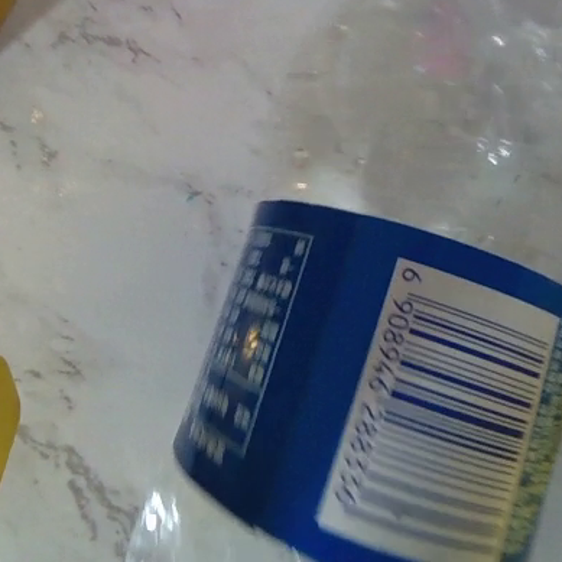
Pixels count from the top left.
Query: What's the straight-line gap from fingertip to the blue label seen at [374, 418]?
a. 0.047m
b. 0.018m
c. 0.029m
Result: c. 0.029m
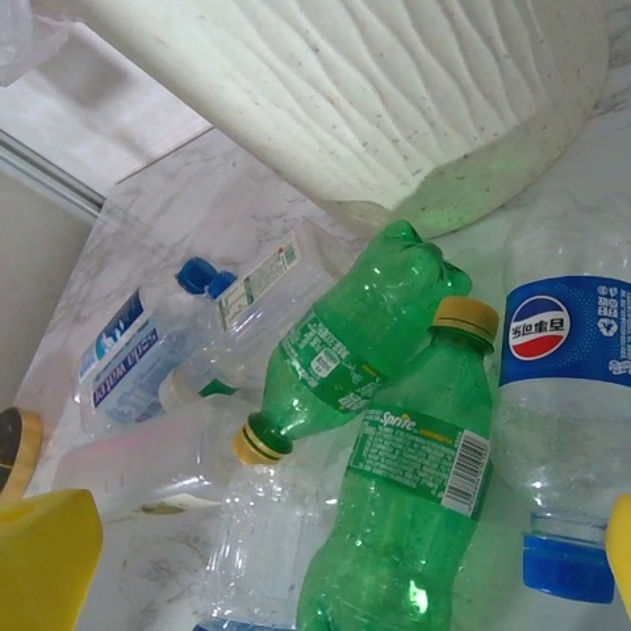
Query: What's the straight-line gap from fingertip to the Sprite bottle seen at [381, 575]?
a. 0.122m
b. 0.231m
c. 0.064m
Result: a. 0.122m
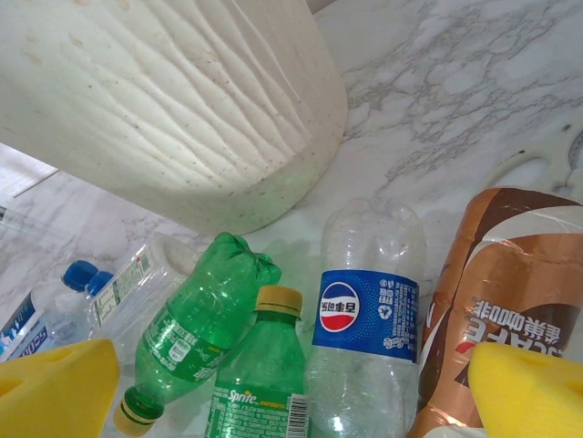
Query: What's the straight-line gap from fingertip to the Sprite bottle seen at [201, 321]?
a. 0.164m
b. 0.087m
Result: a. 0.164m
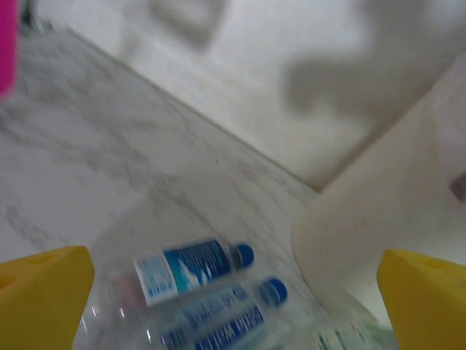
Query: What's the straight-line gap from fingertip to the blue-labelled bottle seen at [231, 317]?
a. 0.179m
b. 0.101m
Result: a. 0.179m
